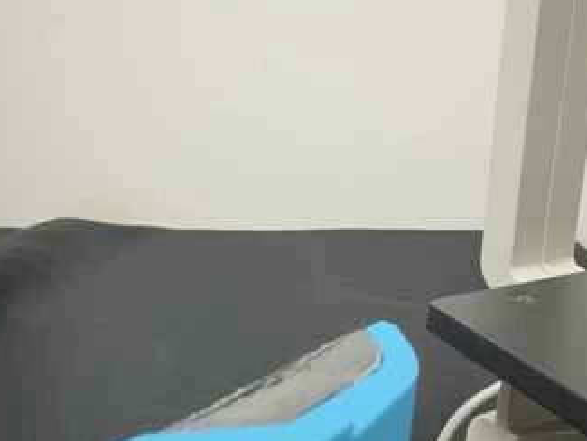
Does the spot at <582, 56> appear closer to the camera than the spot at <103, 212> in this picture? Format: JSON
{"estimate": true}

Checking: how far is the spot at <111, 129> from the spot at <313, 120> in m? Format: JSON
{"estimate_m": 0.274}

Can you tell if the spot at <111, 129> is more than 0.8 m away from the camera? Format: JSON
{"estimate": true}

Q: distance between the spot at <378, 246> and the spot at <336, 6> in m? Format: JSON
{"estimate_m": 0.313}

